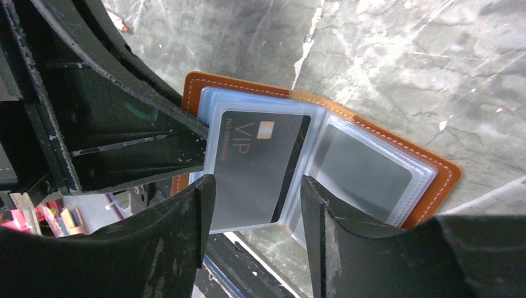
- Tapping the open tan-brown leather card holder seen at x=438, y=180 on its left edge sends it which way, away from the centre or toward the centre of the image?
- away from the centre
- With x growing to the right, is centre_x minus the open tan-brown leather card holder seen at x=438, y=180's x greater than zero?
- no
